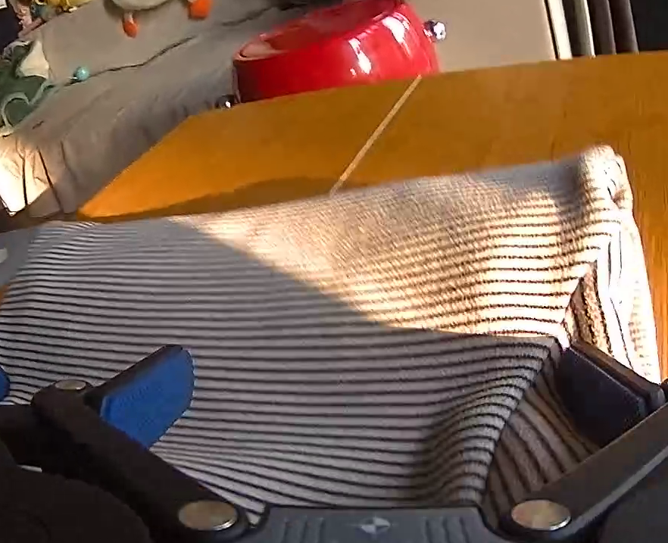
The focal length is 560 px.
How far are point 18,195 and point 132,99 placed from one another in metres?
0.586

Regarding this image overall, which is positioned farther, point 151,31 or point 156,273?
point 151,31

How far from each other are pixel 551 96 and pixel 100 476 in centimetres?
35.6

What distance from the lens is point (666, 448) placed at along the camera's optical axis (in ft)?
0.228

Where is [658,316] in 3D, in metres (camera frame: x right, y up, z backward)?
(0.117, -0.019, -0.182)

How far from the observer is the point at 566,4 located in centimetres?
87.1

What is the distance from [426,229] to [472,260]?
24 mm

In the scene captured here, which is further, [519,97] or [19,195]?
[19,195]

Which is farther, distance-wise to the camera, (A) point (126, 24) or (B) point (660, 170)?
(A) point (126, 24)

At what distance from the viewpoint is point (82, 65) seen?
1891 mm

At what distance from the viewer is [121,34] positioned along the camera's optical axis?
1.751 m

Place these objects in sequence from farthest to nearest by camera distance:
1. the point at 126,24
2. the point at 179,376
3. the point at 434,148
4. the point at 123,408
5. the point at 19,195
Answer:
the point at 126,24, the point at 19,195, the point at 434,148, the point at 179,376, the point at 123,408

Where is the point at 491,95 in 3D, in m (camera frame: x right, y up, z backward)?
(0.112, 0.124, -0.377)

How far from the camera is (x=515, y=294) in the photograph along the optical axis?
0.533 ft

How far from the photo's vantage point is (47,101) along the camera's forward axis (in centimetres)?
169.2

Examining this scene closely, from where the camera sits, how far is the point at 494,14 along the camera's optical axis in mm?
756

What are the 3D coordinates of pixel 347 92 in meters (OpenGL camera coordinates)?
(0.011, 0.155, -0.476)

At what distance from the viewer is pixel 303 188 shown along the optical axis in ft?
1.175

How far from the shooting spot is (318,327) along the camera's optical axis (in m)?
0.187

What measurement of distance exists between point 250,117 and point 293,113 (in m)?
0.054

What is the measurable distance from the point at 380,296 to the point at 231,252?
71 millimetres

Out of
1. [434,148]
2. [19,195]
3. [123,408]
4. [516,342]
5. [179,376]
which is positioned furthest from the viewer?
[19,195]
